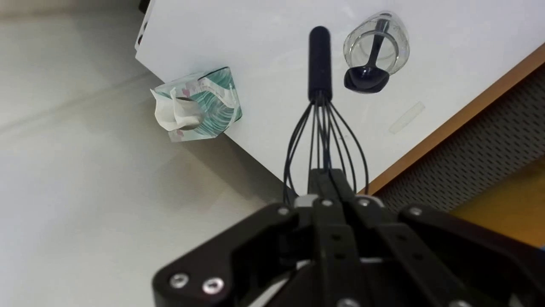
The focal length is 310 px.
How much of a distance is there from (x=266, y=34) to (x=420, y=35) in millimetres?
285

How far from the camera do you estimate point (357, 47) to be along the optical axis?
0.438 metres

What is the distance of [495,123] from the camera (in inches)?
23.92

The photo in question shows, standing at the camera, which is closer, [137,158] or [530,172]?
[530,172]

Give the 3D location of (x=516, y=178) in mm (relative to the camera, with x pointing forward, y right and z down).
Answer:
(697, 542, 51)

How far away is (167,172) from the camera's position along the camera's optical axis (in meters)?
0.876

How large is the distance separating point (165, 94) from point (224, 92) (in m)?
0.116

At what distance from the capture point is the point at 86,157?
2.515 feet

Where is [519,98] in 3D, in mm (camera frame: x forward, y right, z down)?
(577, 454, -105)

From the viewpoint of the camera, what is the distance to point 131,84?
1003 millimetres

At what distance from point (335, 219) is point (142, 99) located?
995mm

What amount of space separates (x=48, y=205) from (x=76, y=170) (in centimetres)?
10.5

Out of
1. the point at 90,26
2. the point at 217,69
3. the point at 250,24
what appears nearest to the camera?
the point at 250,24

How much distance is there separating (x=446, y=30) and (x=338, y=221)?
54.0cm

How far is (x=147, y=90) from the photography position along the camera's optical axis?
3.366ft

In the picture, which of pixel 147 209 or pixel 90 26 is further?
pixel 90 26

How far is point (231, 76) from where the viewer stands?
69.8 centimetres

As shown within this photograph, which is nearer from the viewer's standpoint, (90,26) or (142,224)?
(142,224)

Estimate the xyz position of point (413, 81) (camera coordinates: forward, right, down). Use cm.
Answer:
(57.2, 25.7, -13.5)

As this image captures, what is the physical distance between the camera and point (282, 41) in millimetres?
626

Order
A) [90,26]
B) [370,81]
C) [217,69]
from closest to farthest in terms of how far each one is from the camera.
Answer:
[370,81], [217,69], [90,26]

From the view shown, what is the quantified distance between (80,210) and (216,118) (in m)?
0.373

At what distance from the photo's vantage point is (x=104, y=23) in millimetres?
1104
